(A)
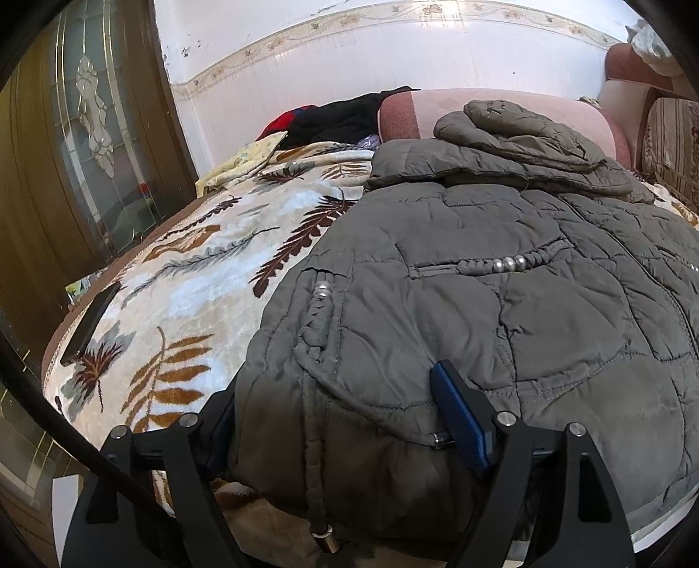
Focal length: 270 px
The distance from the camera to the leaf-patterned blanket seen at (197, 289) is 25.2 cm.
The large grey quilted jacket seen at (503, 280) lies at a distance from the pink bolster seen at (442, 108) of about 62.5 cm.
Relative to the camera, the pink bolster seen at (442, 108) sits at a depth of 53.3 cm.
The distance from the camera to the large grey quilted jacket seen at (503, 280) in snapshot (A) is 13.7 cm.
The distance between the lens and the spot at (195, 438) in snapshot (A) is 6.3 cm.
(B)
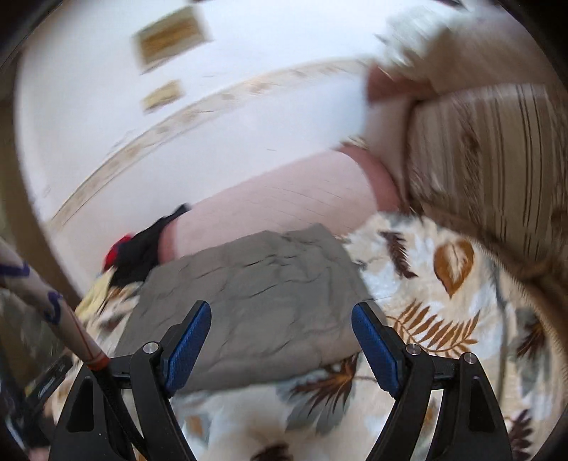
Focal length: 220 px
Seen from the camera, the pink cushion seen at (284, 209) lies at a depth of 60.5 cm.
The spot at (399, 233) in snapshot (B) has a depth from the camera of 48.3 cm.
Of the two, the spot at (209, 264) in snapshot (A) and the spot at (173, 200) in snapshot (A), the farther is the spot at (173, 200) in snapshot (A).
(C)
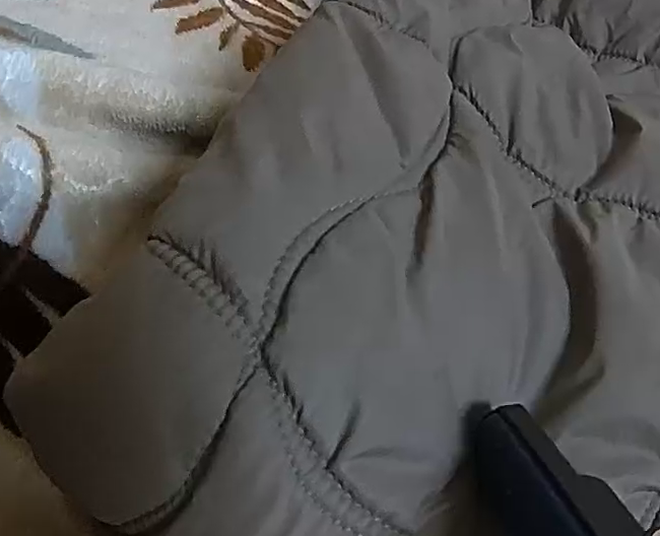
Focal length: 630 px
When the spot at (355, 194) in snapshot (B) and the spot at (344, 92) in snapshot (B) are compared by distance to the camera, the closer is the spot at (355, 194) in snapshot (B).
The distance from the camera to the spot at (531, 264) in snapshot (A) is 14.7 cm.
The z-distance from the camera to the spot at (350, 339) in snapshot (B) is 26.5 cm.
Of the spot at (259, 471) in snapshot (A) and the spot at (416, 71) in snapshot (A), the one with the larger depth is the spot at (416, 71) in snapshot (A).
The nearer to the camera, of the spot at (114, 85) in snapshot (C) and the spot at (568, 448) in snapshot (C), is the spot at (568, 448) in snapshot (C).
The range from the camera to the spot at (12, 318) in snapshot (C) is 13.9 cm.
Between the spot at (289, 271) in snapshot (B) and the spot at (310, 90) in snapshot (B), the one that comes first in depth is the spot at (289, 271) in snapshot (B).
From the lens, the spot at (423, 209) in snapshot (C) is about 12.3 cm away.
